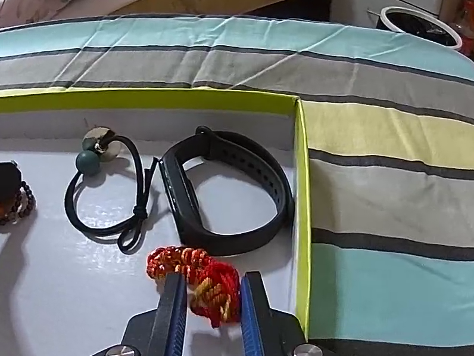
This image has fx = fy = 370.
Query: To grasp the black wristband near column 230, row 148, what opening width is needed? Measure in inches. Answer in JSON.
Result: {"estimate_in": 2.1}
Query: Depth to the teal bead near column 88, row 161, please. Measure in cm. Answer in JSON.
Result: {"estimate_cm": 18.5}
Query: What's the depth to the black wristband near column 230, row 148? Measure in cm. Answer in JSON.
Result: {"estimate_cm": 17.5}
